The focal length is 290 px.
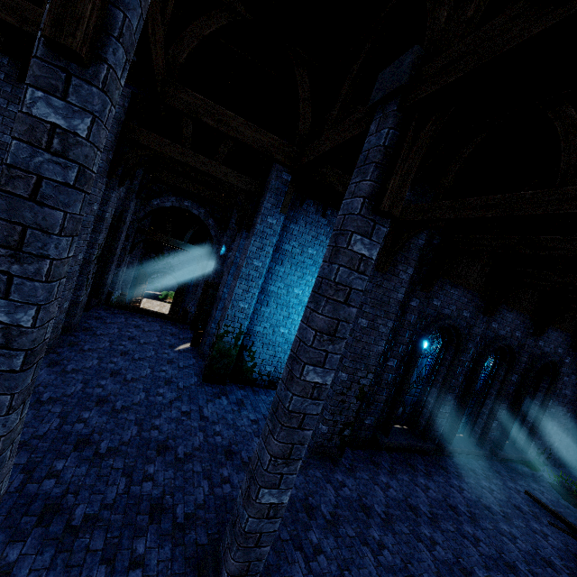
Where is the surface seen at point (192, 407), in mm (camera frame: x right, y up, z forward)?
(-2709, -3371, 8141)

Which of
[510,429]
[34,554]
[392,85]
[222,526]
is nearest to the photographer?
[392,85]

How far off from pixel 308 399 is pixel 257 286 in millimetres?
6581

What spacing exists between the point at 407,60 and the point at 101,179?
807 centimetres

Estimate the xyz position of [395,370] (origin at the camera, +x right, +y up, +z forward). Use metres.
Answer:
(3.30, -2.52, 8.90)

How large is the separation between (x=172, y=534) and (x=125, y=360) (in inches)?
243

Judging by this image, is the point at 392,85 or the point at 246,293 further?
the point at 246,293

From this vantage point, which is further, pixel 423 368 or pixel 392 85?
pixel 423 368

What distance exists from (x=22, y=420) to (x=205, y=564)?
3.13 m

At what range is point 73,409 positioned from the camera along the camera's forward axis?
646 centimetres

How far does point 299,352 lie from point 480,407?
11303 mm

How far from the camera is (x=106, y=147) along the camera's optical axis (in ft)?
25.2

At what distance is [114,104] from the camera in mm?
2582

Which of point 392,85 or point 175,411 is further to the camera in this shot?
point 175,411

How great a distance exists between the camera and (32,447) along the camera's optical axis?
17.1 feet

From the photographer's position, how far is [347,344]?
7.88m

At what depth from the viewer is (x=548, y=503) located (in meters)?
9.83

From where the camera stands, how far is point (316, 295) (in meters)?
3.55

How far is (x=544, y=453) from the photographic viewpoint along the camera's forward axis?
13.0m

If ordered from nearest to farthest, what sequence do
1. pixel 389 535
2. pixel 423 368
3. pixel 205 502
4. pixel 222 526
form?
pixel 222 526 < pixel 205 502 < pixel 389 535 < pixel 423 368

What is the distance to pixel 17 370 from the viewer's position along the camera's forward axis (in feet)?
8.04

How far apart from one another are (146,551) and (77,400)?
4.05 m

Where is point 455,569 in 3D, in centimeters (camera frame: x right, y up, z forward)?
(336, -565, 580)
